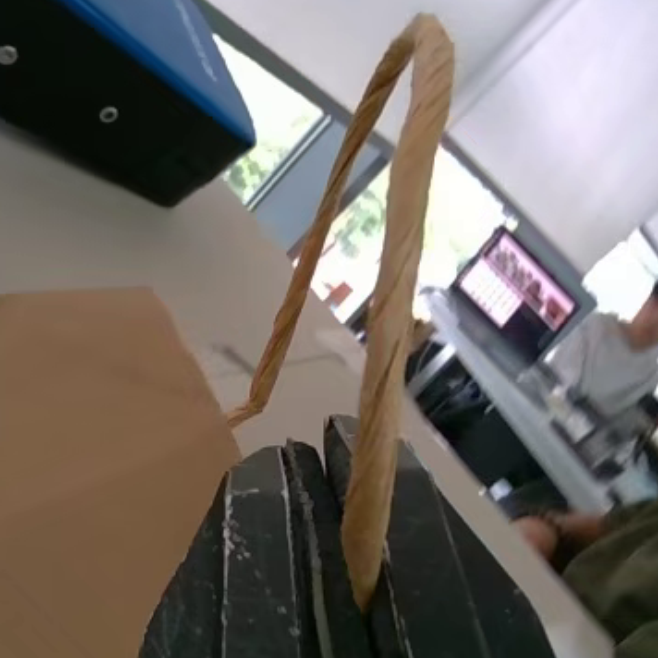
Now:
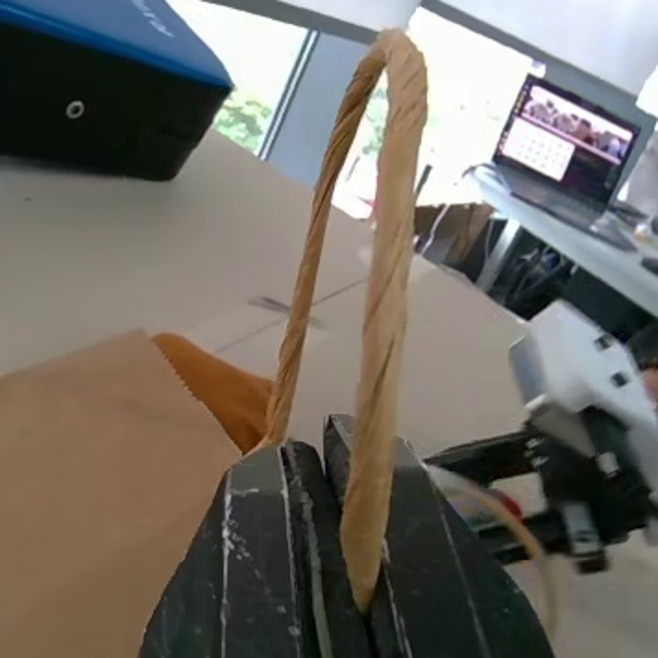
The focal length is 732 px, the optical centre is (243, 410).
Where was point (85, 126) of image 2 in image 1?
[112, 132]
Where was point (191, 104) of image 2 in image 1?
[212, 147]
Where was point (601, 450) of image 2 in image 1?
hidden
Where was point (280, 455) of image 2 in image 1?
on the gripper
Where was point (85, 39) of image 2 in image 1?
[142, 57]
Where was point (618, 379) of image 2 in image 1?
moved
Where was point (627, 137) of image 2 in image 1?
[567, 309]
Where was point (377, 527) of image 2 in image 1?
on the gripper
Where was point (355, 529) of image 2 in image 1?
on the gripper
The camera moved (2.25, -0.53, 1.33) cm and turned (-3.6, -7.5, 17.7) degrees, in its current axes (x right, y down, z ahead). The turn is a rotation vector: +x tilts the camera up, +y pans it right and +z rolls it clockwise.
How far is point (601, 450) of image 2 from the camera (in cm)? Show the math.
Same point in image 1: hidden, so can't triangulate
Estimated depth ~ 24.6 cm
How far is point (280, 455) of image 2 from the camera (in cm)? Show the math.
Same point in image 1: it moves with the camera, so can't triangulate
Estimated depth ~ 8.2 cm
